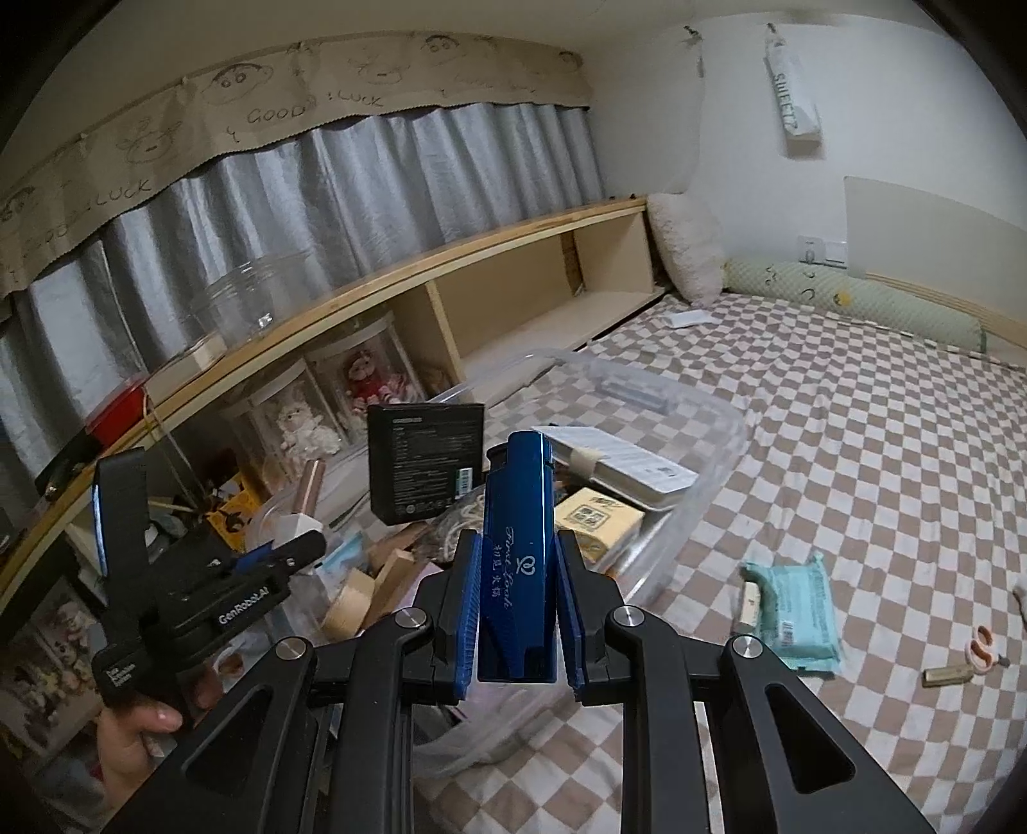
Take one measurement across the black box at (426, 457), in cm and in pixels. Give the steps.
Actual size ≈ 10.2 cm
Edges: (425, 402), (428, 518)
Size in pixels = √((428 − 425)² + (518 − 402)²) = 116 px
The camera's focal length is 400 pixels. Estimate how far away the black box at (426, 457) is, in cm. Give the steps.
Depth = focal length × actual size / size in pixels = 400 × 10.2 / 116 = 35.2 cm
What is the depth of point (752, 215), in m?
0.94
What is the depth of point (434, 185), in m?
0.84
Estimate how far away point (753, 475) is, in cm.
49.4
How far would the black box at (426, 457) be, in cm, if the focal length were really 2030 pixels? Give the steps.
Depth = focal length × actual size / size in pixels = 2030 × 10.2 / 116 = 178.5 cm
